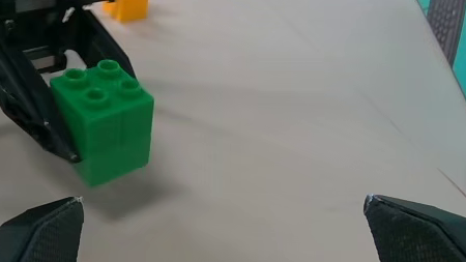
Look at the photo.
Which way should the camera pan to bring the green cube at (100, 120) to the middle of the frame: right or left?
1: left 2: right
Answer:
1
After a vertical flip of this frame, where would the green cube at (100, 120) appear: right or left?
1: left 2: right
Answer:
1
